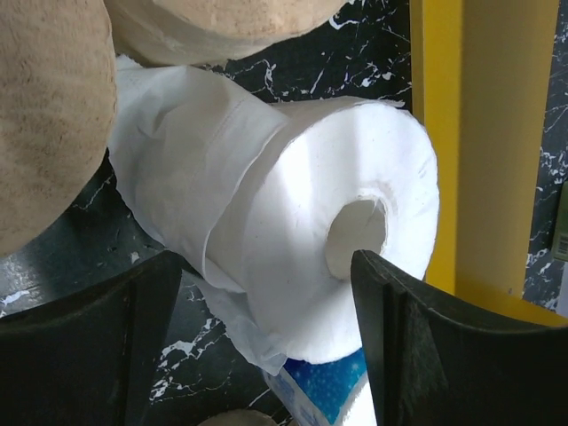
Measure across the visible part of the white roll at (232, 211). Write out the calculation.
Actual span ≈ 15.5 cm
Edge pixels: (120, 192), (432, 247)
Apparent span = sqrt((432 - 120)^2 + (247 - 192)^2) = 317 px
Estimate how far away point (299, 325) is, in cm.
14.0
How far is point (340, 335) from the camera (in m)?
0.154
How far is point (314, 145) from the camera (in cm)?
12.0
